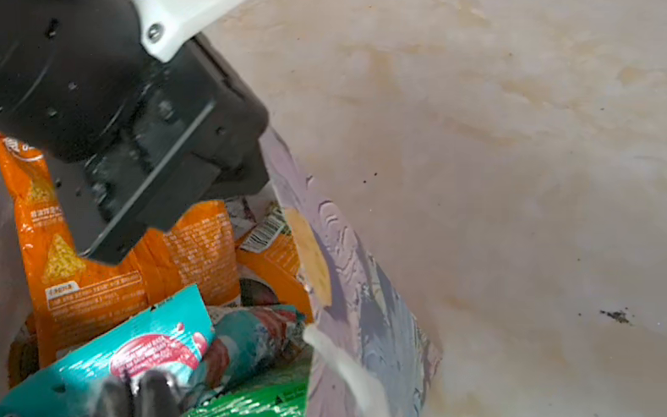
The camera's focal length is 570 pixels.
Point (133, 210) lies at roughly 6.3 in from the camera.
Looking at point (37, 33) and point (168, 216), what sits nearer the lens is point (37, 33).
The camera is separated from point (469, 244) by 18.4 in.
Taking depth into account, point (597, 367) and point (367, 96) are 9.3 in apart.
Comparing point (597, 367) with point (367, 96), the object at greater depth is point (367, 96).
